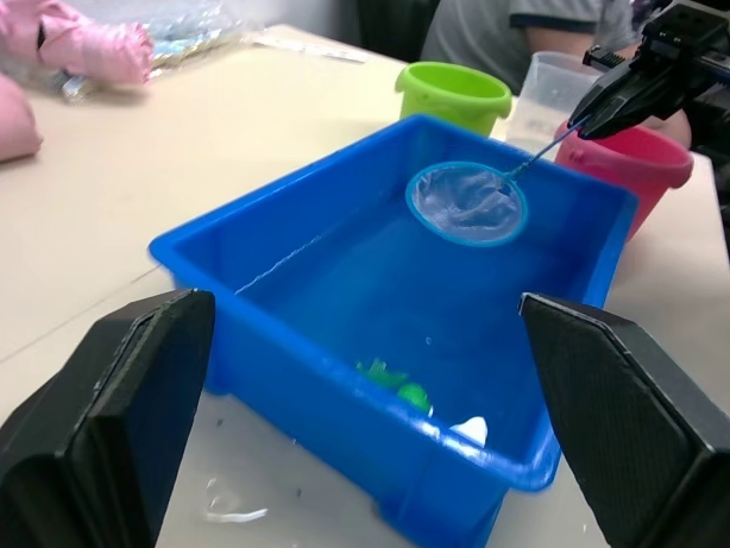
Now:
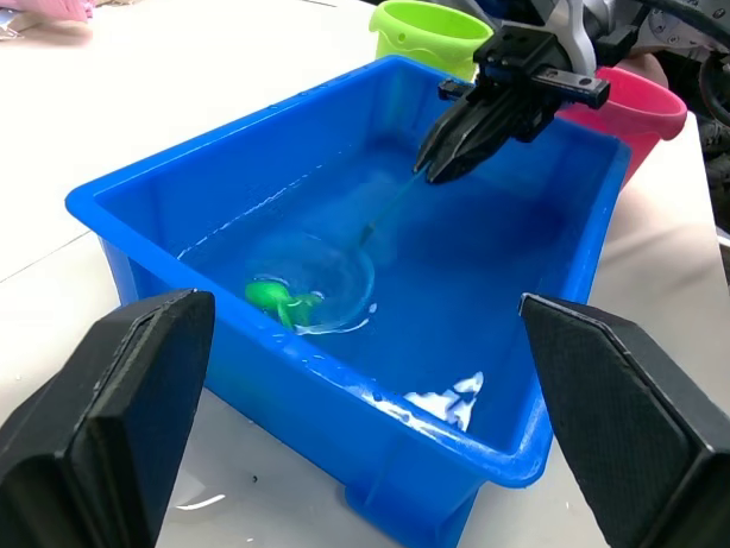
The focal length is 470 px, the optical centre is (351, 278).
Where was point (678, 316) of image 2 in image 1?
[693, 355]
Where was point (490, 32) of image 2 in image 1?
[507, 92]
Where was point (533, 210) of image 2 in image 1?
[550, 254]
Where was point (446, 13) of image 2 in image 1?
[465, 74]
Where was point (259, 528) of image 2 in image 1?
[303, 536]
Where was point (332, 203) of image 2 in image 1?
[363, 247]
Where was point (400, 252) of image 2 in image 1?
[426, 292]
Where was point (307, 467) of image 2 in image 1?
[344, 484]
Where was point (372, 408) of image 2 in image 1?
[407, 422]
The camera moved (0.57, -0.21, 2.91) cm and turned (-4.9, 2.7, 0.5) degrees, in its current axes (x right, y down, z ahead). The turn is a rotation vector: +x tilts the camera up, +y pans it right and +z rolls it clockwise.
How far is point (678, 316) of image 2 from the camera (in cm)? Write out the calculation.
Match in image 1: (693, 355)
Lens distortion: too large to triangulate
Depth ≈ 32.4 cm
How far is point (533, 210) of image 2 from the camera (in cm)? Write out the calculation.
Match in image 1: (550, 254)
Lens distortion: small
Corrected for the turn = (550, 254) rotated by (4.9, -2.7, -0.5) degrees = (525, 213)
Disparity in x = 525 − 533 = -8 px, too small to triangulate
Depth ≈ 34.8 cm
